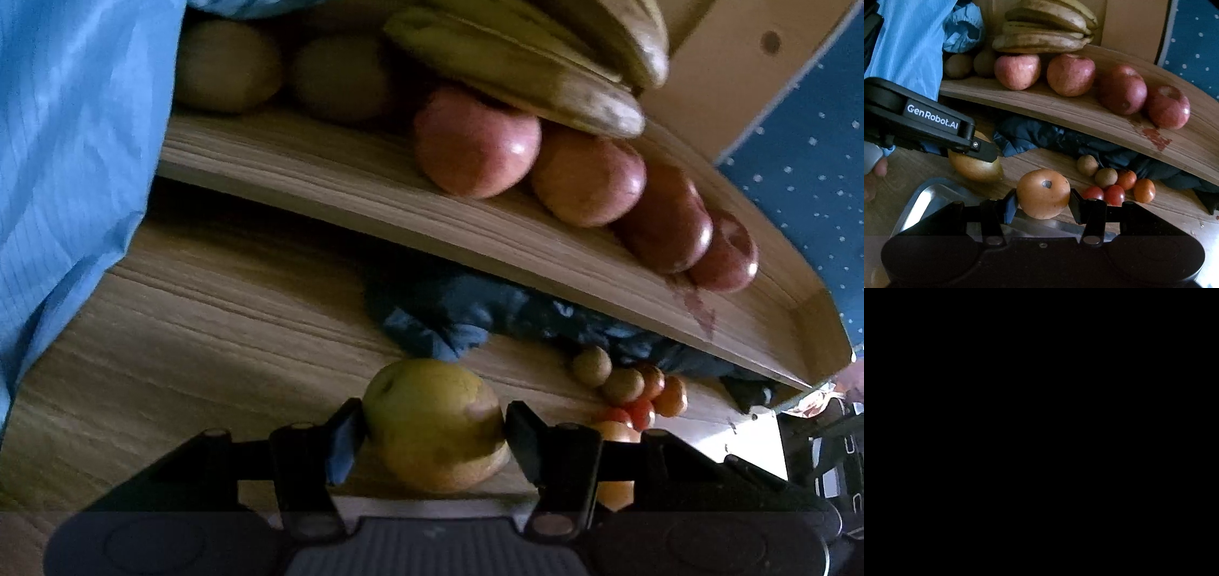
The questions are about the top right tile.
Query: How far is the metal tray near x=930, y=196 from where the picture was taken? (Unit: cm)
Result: I'd estimate 17 cm.
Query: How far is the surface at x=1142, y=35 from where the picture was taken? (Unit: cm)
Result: I'd estimate 16 cm.
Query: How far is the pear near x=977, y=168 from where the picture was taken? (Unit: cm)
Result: I'd estimate 16 cm.
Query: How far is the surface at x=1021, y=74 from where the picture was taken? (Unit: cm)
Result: I'd estimate 20 cm.
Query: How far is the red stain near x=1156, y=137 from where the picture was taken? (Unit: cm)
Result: I'd estimate 18 cm.
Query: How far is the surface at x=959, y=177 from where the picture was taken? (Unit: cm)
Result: I'd estimate 21 cm.
